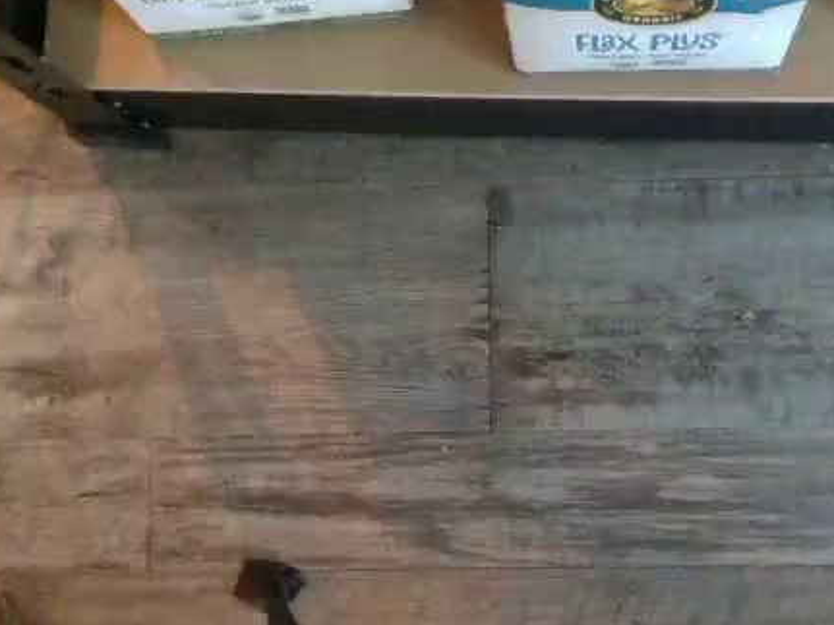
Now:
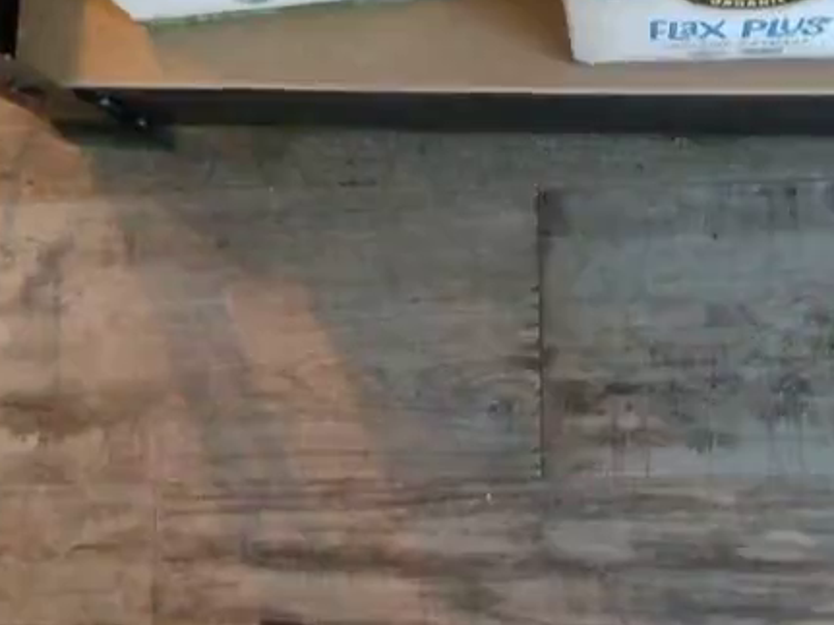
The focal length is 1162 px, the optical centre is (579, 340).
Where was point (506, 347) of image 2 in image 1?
[459, 320]
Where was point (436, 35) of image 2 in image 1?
[401, 49]
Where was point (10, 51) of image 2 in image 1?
[42, 55]
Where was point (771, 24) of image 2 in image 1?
[673, 39]
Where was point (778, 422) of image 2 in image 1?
[693, 383]
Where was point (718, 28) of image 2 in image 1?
[631, 41]
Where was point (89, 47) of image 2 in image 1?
[106, 56]
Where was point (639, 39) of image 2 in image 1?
[568, 51]
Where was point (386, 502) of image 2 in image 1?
[354, 453]
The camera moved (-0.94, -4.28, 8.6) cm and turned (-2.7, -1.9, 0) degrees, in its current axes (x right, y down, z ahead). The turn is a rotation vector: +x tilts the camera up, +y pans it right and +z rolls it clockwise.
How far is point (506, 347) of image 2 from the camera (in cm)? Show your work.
Match in image 1: (459, 320)
Lens distortion: small
With the camera's turn undone = (459, 320) rotated by (2.7, 1.9, 0) degrees = (498, 265)
Parallax in y = 265 - 347 = -82 px
Pixels from centre = 265 - 340 = -75 px
Depth = (focal length * move down - pixels from centre * move ahead) / parallax = (1162 * (-4.28) - (-75) * 8.6) / (-82) = (-4973.36 - (-645)) / (-82) = -4328.36 / (-82) = 52.8 cm
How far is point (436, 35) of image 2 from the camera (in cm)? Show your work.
Match in image 1: (401, 49)
Lens distortion: small
With the camera's turn undone = (401, 49) rotated by (2.7, 1.9, 0) degrees = (438, -8)
Parallax in y = -8 - 35 = -43 px
Pixels from centre = -8 - 340 = -348 px
Depth = (focal length * move down - pixels from centre * move ahead) / parallax = (1162 * (-4.28) - (-348) * 8.6) / (-43) = (-4973.36 - (-2992.8)) / (-43) = -1980.56 / (-43) = 46.1 cm
